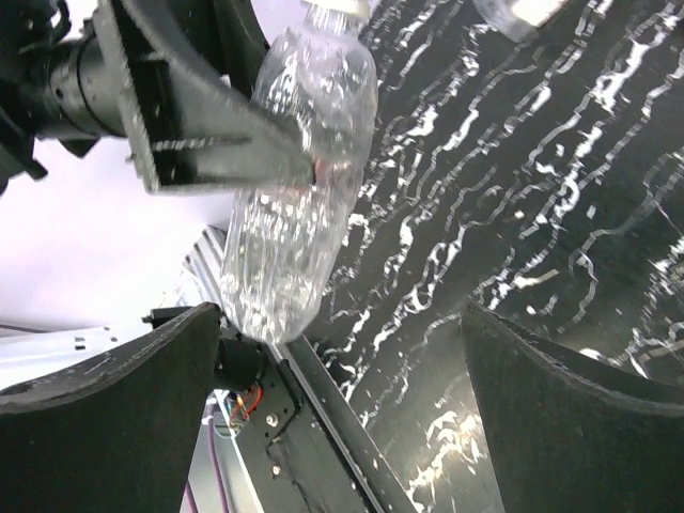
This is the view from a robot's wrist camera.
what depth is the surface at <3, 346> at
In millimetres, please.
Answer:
I'd estimate 379 millimetres.
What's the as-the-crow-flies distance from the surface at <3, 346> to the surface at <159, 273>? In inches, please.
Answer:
About 15 inches, straight-line.
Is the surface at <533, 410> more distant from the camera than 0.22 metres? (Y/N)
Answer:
N
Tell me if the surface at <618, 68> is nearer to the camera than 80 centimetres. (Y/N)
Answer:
Y
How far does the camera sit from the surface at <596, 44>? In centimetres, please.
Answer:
Depth: 39 centimetres.
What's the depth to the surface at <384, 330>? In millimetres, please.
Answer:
Roughly 442 millimetres from the viewpoint.
